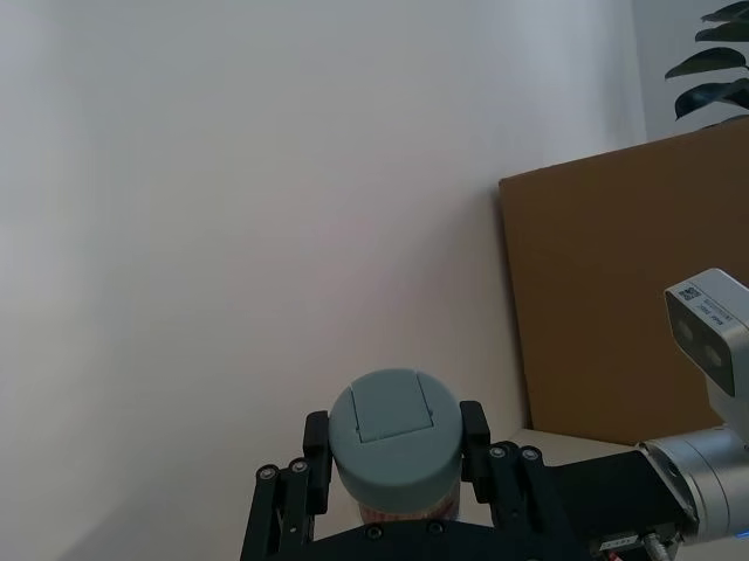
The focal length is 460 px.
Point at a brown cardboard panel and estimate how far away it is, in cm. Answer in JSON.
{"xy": [609, 293], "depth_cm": 79.0}
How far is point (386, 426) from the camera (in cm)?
17.7
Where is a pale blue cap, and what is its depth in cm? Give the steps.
Pixel: (392, 436)
Edge pixels: (330, 443), (461, 443)
Span in the image = 461 − 330 = 131 px
True span ≈ 4.9 cm
Distance from the camera = focal length × true span / span in the image = 460 × 4.9 / 131 = 17.2 cm
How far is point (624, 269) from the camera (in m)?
0.770
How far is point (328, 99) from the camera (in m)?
0.632
